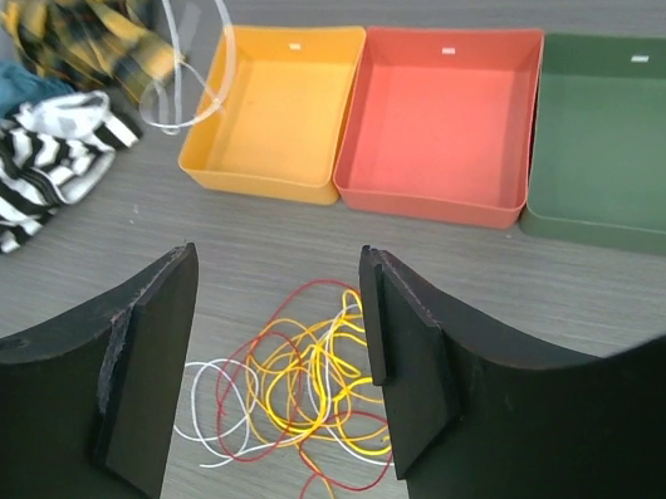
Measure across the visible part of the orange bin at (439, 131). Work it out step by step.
Physical size: about 20.5 cm
Edge pixels: (427, 217), (447, 30)
Apparent size = sqrt((447 - 427)^2 + (217 - 30)^2) = 188 px
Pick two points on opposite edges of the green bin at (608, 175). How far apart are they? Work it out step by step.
Physical size: about 20.6 cm
Edge pixels: (604, 245), (611, 37)
Apparent size = sqrt((611 - 604)^2 + (245 - 37)^2) = 208 px
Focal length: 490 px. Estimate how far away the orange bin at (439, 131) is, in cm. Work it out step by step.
Depth = focal length * physical size / apparent size = 490 * 20.5 / 188 = 53.4 cm
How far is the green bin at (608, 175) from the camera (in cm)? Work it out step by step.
Depth = focal length * physical size / apparent size = 490 * 20.6 / 208 = 48.5 cm
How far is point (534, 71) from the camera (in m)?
0.50
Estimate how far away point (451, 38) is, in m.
0.53
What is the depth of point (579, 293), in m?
0.46
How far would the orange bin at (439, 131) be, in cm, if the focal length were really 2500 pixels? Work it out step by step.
Depth = focal length * physical size / apparent size = 2500 * 20.5 / 188 = 272.6 cm
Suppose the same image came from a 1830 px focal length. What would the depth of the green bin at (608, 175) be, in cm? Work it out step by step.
Depth = focal length * physical size / apparent size = 1830 * 20.6 / 208 = 181.2 cm
